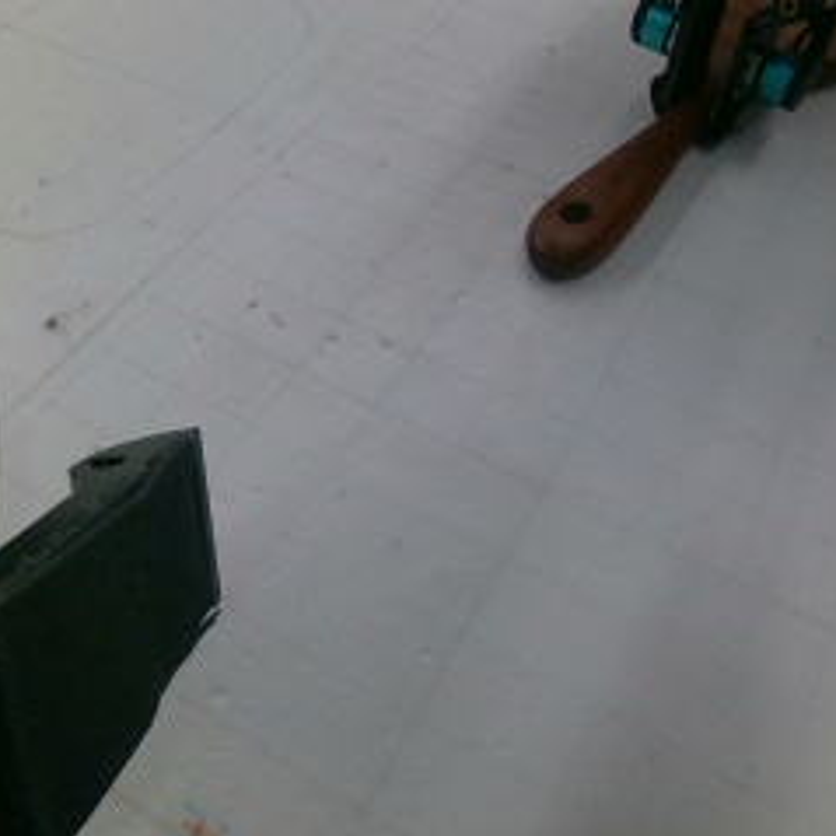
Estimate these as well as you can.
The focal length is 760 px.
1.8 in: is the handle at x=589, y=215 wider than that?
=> no
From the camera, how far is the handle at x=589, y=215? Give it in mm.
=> Approximately 220 mm.
